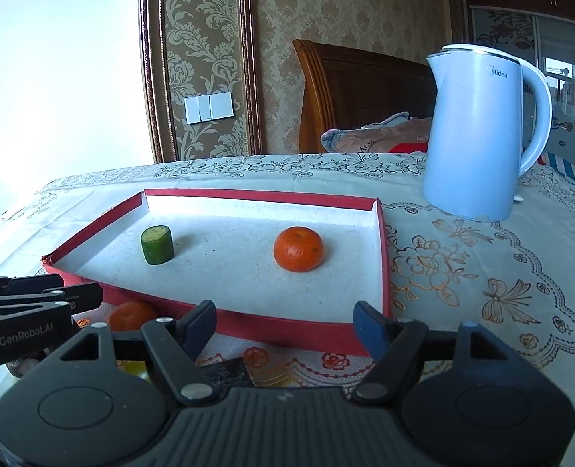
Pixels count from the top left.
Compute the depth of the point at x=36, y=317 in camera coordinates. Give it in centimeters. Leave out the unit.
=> 9.7
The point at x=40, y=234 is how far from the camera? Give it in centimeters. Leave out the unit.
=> 36.0
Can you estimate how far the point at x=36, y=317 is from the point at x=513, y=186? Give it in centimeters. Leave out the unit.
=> 49.7
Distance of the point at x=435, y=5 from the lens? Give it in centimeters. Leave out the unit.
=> 168.5
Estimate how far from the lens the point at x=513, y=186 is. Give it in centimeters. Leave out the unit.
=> 32.5
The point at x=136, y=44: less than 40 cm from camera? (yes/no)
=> No
